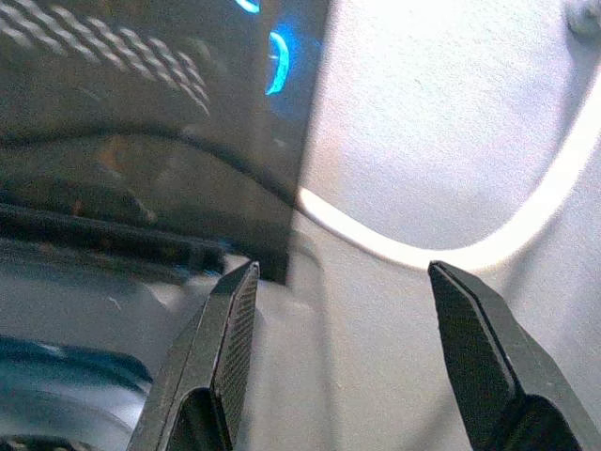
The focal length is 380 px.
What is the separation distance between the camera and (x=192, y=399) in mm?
68

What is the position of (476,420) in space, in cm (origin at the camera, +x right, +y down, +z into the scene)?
(3.7, 4.2, 8.0)

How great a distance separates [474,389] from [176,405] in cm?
6.1

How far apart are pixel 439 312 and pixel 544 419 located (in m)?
0.040

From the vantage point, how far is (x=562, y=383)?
67mm

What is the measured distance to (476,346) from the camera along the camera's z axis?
83 millimetres

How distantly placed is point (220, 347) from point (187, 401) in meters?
0.011

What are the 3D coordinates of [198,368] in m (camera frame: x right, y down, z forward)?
(-0.019, 0.027, 0.069)

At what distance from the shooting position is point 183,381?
2.65 inches

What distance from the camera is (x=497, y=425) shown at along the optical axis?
0.235ft

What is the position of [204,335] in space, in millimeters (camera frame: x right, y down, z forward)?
(-19, 23, 76)

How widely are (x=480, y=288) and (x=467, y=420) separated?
1.15 inches

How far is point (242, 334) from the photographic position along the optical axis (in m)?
0.094

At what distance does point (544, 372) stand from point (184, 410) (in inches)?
2.58

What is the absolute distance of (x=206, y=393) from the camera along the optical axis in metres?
0.069

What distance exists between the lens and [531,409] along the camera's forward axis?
0.216 ft

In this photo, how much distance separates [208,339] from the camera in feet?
0.247
